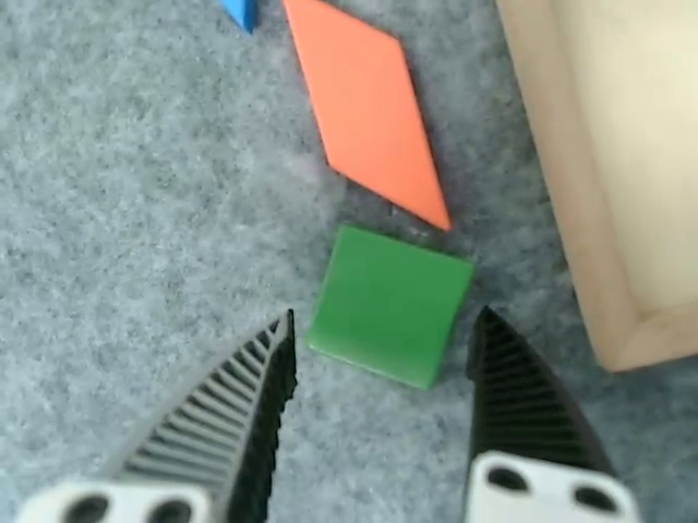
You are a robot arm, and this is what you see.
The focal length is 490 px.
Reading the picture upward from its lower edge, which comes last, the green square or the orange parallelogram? The orange parallelogram.
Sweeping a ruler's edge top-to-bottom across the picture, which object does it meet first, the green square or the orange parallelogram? The orange parallelogram.
